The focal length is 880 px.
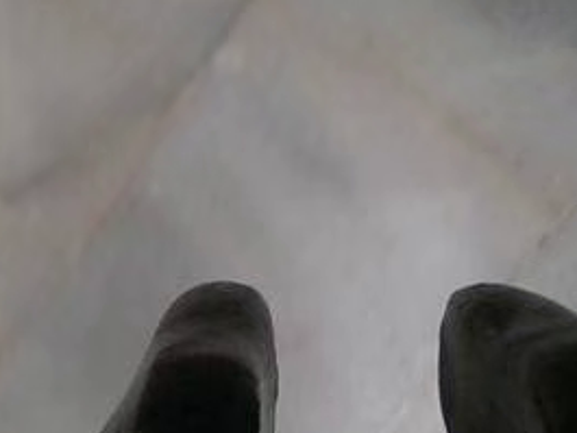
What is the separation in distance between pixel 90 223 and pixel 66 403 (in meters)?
0.135

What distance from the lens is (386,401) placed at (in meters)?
0.636

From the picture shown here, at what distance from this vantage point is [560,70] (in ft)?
2.215

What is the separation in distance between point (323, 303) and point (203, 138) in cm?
15.3

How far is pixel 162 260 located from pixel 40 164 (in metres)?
0.119

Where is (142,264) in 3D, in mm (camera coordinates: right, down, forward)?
(-109, 36, 650)

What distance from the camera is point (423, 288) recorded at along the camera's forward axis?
0.652 metres

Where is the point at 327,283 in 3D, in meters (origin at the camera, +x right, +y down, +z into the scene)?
(0.028, 0.050, 0.651)

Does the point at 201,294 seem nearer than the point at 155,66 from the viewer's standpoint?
Yes

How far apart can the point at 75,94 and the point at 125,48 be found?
52 mm

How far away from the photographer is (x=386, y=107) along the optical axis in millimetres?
669

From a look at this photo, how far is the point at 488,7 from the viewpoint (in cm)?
68.2

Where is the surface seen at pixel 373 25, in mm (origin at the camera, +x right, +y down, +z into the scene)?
(63, -144, 678)

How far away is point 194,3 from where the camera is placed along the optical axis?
0.679m

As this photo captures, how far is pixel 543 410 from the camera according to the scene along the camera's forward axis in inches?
2.72

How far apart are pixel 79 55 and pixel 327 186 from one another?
21.5 cm

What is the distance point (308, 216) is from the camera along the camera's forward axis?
25.88 inches

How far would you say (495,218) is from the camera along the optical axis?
65.9cm

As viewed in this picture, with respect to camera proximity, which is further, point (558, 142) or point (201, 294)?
point (558, 142)

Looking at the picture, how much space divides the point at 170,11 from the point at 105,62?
0.063 meters
